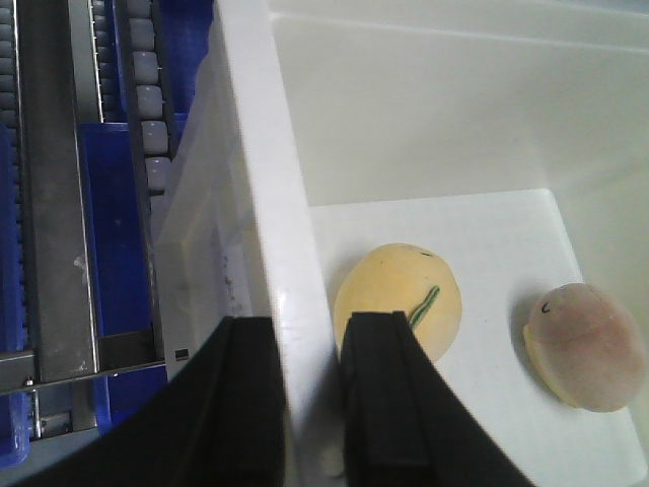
Q: depth from camera for the surface at [525, 344]
[millimeters] Number only.
A: 384
Q: Estimate the camera's range to the surface at [354, 60]. [millimeters] Number only.
A: 194
Q: Give the depth of the surface at [499, 107] relative to the camera. [millimeters] Number only.
A: 282
Q: Which is the closer of the two, the surface at [265, 374] or the surface at [591, 108]?
A: surface at [265, 374]
Q: How much distance separates the camera from the surface at [328, 113] in millimeters? Number only.
A: 239
Q: depth of the surface at [347, 257]
[millimeters] Number only.
A: 367
Q: Length of the straight line joining the surface at [354, 60] and the surface at [525, 344] in millimeters? Number only.
A: 286
